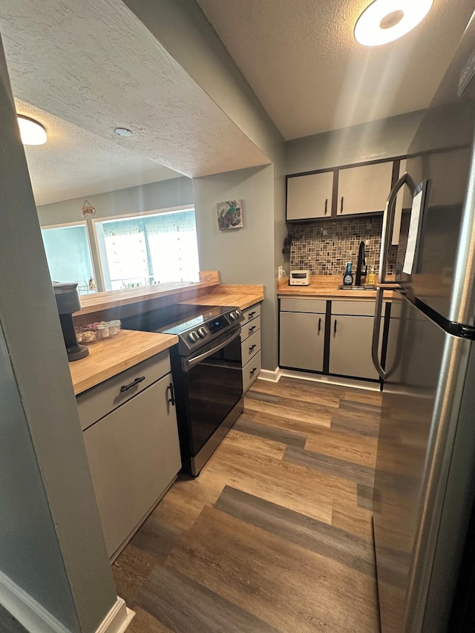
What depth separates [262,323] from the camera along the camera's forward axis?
2639 millimetres

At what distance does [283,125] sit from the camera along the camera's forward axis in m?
2.28

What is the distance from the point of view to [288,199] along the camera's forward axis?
2.63 metres

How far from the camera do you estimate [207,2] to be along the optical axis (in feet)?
3.85

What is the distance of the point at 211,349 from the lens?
5.08 ft

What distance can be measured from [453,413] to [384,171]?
2.51m

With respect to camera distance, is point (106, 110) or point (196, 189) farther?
point (196, 189)

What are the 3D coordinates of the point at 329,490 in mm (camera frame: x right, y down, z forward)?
(523, 991, 1416)

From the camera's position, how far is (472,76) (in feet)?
1.33

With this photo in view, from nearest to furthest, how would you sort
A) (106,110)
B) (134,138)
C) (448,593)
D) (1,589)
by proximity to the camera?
1. (448,593)
2. (1,589)
3. (106,110)
4. (134,138)

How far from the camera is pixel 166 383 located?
1283mm

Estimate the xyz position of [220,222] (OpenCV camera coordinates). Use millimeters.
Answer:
(-173, -974, 2564)

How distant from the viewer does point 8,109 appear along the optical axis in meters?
0.54

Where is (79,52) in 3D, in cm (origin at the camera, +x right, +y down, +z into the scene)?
(-62, -104, 98)

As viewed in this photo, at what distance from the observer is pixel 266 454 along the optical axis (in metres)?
1.67

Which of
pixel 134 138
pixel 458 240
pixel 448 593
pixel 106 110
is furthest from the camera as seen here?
pixel 134 138

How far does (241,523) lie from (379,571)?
24.0 inches

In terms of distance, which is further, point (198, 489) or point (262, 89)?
point (262, 89)

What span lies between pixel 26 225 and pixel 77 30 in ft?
2.79

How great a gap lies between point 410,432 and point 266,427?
1.45 m

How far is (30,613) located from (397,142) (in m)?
3.67

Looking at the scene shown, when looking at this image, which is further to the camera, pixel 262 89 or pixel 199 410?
pixel 262 89

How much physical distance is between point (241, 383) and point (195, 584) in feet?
4.00
